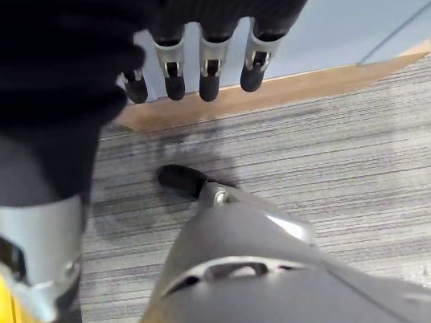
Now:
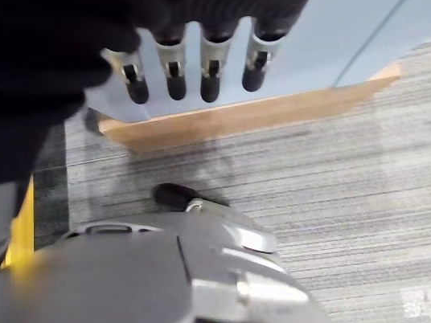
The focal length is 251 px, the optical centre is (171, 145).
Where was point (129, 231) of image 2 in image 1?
moved
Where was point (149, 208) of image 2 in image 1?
[153, 190]
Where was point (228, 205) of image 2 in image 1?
[235, 186]
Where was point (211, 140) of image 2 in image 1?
[218, 119]
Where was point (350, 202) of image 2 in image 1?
[358, 182]
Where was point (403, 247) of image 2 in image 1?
[407, 225]
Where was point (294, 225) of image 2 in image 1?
[301, 205]
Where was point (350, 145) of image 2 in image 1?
[362, 123]
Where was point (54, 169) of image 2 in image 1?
hidden
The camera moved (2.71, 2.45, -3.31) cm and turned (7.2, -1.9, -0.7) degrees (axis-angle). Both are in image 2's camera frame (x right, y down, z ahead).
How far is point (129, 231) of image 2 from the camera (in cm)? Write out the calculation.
In image 1: it moved, so can't triangulate
Estimated depth ≈ 15.9 cm
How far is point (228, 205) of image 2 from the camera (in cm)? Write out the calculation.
In image 1: (235, 186)
Lens distortion: small
Corrected for the turn = (235, 186) rotated by (-7.2, 1.9, 0.7) degrees = (245, 221)
Disparity in x = 245 − 228 = 17 px
Pixels from centre = 245 − 171 = 74 px
Depth = (focal length × move right − pixels from centre × move ahead) / disparity = (251 × 2.71 − 74 × (-3.31)) / 17 = (680.21 − (-244.94)) / 17 = 925.15 / 17 = 54.4 cm
